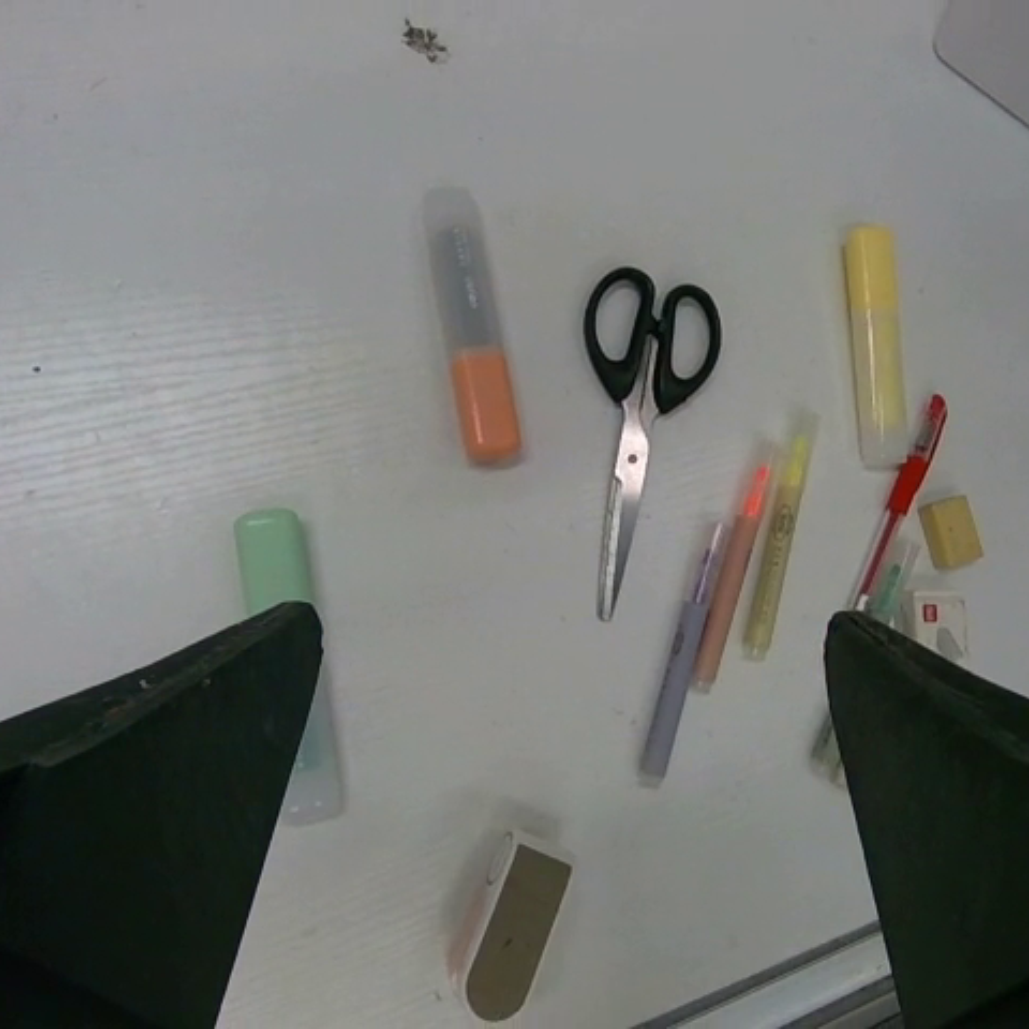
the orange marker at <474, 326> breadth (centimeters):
2
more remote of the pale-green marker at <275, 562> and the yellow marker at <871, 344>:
yellow marker
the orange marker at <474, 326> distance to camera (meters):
0.35
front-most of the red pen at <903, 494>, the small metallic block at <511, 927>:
small metallic block
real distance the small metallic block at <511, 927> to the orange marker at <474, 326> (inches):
9
